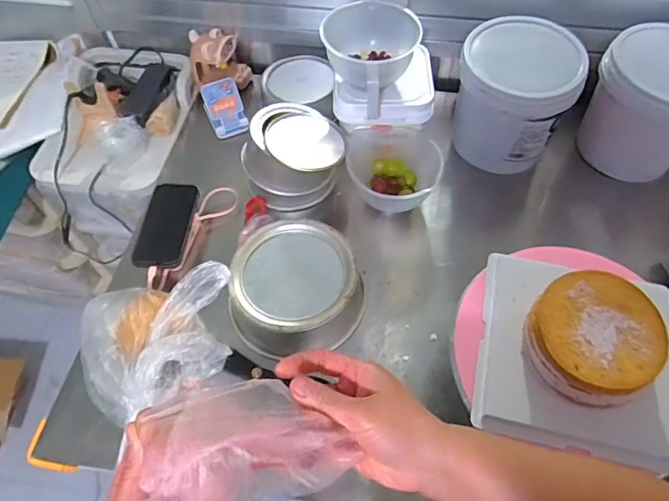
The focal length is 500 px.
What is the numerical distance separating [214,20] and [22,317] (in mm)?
1119

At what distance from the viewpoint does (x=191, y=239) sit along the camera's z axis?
2.739 ft

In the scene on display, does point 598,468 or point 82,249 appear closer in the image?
point 598,468

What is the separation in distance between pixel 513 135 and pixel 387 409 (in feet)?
1.94

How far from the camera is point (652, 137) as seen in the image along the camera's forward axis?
853 millimetres

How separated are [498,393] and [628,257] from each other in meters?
0.39

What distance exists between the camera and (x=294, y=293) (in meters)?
0.71

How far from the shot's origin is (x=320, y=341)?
2.383 ft

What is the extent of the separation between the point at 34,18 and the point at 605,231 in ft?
4.10

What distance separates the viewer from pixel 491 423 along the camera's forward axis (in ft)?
1.82

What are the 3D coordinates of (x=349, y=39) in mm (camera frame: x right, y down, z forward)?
(26, -355, 829)

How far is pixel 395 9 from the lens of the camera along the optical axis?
0.78 meters

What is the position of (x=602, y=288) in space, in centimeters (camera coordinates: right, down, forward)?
(30.1, 4.3, 54.8)

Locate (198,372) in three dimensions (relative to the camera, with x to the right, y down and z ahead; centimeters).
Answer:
(-18.2, 16.3, 68.6)

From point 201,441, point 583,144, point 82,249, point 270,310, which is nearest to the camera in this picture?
point 201,441

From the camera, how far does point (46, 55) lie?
107.0cm

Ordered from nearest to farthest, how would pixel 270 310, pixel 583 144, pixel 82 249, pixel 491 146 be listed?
pixel 270 310, pixel 491 146, pixel 583 144, pixel 82 249

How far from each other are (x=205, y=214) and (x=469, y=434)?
617 millimetres

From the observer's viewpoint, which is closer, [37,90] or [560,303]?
[560,303]

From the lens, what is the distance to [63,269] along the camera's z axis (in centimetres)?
120.2

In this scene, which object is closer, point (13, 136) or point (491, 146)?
point (491, 146)

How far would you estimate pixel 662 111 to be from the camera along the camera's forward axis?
807 millimetres

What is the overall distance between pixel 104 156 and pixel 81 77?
20.7cm
